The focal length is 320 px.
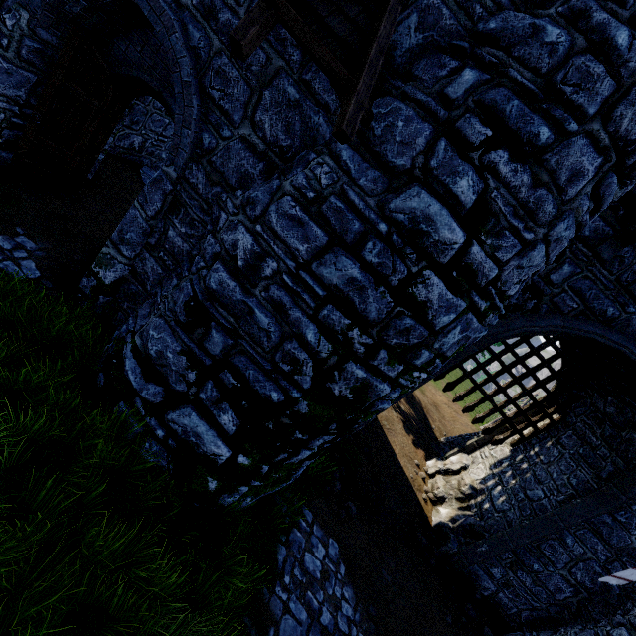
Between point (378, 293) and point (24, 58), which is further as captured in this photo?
point (24, 58)

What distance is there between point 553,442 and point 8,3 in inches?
608

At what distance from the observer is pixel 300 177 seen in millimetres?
3732

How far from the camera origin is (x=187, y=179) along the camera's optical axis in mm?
4676

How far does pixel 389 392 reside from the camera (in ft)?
14.3

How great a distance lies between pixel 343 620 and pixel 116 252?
7.14 m

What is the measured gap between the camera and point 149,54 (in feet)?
17.6

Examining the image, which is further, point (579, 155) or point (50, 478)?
point (50, 478)

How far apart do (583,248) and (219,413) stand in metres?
7.53

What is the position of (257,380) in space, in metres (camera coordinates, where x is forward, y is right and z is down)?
(4.23, -0.80, 0.83)

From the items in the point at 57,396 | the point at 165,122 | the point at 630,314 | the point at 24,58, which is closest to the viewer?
the point at 57,396

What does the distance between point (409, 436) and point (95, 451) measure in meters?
11.9

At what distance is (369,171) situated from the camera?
139 inches

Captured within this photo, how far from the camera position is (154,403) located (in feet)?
15.2

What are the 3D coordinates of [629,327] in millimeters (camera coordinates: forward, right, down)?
(6539, 6406, 194)

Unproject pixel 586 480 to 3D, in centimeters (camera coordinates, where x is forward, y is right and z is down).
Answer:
(819, 692, 418)

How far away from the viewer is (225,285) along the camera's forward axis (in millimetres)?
4055

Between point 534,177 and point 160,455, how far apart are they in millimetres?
5828

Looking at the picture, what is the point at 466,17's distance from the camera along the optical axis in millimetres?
3416

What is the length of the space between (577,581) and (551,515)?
214 cm

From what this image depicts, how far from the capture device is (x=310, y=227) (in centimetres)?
369

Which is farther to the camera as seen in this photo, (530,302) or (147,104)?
(147,104)

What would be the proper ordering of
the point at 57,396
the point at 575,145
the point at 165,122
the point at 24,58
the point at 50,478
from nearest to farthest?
1. the point at 575,145
2. the point at 50,478
3. the point at 57,396
4. the point at 24,58
5. the point at 165,122
